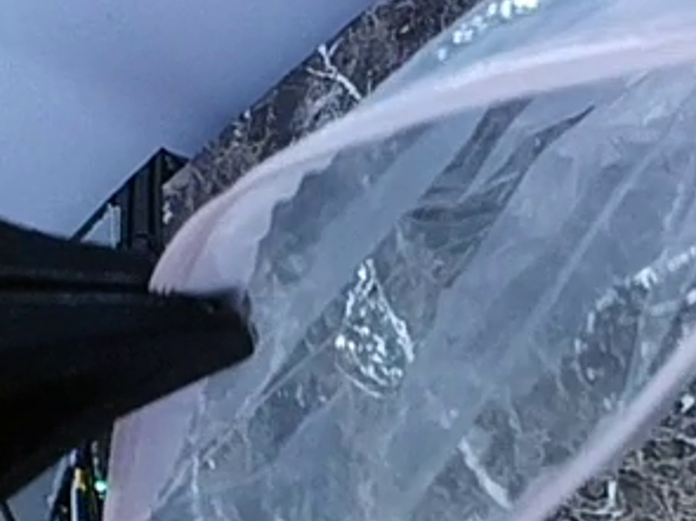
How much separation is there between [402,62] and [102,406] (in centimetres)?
47.0

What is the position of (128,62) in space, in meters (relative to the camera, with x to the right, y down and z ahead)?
(-0.196, -0.174, 0.686)

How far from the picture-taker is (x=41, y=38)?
25.69 inches

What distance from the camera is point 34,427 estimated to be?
0.135 meters

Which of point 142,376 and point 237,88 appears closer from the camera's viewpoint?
point 142,376

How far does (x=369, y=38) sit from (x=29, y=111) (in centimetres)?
32.3

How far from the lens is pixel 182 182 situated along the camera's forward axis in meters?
0.696

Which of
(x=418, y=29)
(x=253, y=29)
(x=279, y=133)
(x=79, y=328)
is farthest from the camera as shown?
(x=253, y=29)

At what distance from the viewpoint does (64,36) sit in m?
0.654

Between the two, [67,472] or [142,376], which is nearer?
[142,376]

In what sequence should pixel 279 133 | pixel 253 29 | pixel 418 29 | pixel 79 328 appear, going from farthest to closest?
1. pixel 253 29
2. pixel 279 133
3. pixel 418 29
4. pixel 79 328

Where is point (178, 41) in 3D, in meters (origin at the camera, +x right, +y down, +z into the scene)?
(-0.150, -0.189, 0.678)

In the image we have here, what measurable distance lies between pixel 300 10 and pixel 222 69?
0.088 meters

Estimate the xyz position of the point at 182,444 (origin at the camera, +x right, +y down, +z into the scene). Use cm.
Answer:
(-3.1, 3.3, 14.3)

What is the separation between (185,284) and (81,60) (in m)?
0.618

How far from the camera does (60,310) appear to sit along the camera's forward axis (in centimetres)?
11.5

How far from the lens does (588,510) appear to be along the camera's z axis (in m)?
0.315

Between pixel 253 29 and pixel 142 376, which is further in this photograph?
pixel 253 29

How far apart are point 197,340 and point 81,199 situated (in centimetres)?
71.1

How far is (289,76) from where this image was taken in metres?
0.660

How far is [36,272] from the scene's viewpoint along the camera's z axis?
0.117 metres

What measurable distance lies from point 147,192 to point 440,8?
323 mm

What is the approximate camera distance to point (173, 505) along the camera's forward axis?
147mm
